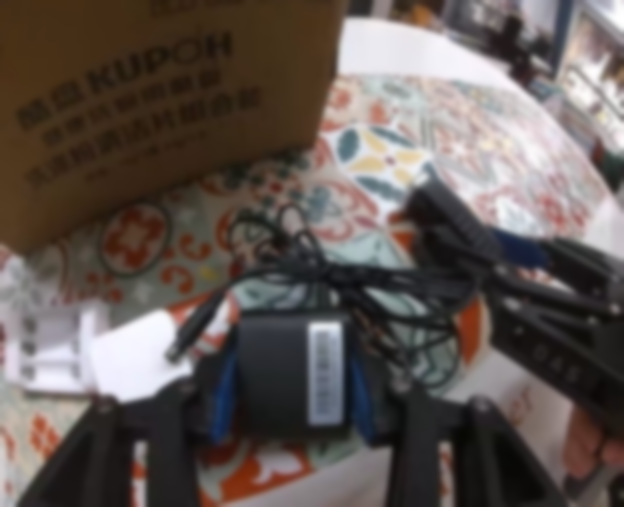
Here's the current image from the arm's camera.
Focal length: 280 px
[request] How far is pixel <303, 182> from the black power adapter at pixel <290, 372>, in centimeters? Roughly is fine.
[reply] 12
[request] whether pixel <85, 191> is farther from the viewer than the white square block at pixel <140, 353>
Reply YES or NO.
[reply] YES.
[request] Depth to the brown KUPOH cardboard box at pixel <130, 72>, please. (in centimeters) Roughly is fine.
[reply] 8
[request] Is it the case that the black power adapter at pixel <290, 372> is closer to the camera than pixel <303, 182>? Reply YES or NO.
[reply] YES.
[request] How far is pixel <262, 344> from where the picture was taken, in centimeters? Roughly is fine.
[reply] 10
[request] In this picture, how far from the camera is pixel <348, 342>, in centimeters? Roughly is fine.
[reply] 10
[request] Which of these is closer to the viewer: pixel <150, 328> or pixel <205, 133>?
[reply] pixel <150, 328>
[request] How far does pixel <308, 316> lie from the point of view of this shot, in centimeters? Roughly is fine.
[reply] 10
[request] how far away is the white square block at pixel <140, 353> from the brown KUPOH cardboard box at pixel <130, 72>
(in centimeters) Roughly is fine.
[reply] 11
